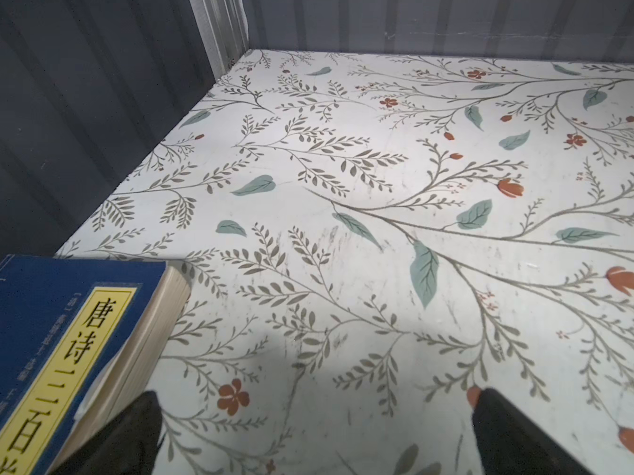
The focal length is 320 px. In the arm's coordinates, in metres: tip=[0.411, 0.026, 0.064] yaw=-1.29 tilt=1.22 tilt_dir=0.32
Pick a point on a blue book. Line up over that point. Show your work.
Blue book: at (10, 375)
Where the gripper would land: (327, 448)
Gap right in the image ≈ -0.147 m
Gap up in the image ≈ 0.029 m
Image right, in the arm's axes = (cos(yaw), sin(yaw)) = (cos(-1.29), sin(-1.29)) = (0.277, -0.961)
Image up, in the arm's axes = (-sin(yaw), cos(yaw)) = (0.961, 0.277)
Move = gap right · image right + gap up · image up = -0.147 · (0.277, -0.961) + 0.029 · (0.961, 0.277) = (-0.013, 0.149) m
Goal = tip + move = (0.411, 0.026) + (-0.013, 0.149) = (0.398, 0.175) m
Length of the move = √((-0.013)² + 0.149²) = 0.150 m
Lined up before moving (within 0.02 m)? 0.150 ≥ 0.02, so no
